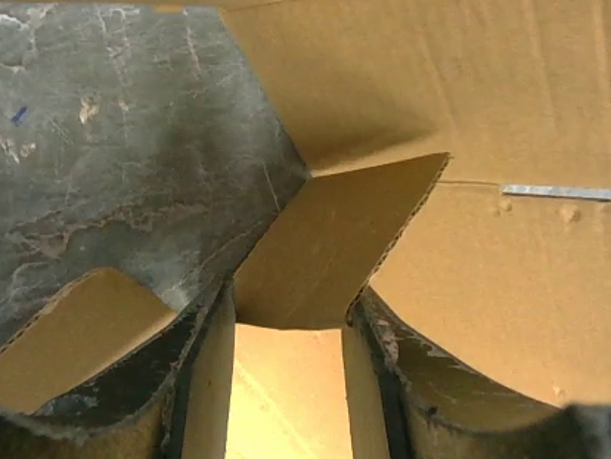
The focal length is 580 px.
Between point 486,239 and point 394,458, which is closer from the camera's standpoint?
point 394,458

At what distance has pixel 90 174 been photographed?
0.434 ft

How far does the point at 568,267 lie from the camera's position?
165 millimetres

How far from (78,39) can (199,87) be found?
3.4 cm

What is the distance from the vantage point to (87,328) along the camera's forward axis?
5.13 inches

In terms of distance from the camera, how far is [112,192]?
0.450 feet

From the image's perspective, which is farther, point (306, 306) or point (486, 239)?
point (486, 239)

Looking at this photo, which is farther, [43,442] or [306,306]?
[306,306]

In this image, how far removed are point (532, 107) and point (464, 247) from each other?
5.4 cm

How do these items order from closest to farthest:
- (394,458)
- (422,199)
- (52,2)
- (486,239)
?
1. (394,458)
2. (52,2)
3. (422,199)
4. (486,239)

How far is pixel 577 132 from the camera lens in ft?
0.440

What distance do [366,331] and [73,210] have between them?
7.3 centimetres

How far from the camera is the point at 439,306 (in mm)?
194

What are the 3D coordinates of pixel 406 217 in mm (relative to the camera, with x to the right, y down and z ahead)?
(25, -3, 142)

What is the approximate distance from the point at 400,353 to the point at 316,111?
0.086m

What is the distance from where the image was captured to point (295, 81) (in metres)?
0.154

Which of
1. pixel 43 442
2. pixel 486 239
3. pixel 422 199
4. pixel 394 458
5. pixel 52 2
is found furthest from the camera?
pixel 486 239

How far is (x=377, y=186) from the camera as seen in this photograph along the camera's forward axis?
0.159 m

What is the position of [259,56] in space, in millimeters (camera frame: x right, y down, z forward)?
(-12, -46, 153)

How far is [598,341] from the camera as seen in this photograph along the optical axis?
0.175 meters

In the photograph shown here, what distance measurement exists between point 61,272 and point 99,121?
0.118 feet

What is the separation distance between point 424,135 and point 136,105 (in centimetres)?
7.4

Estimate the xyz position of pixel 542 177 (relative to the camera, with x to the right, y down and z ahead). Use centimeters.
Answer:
(6.1, -1.3, 14.9)
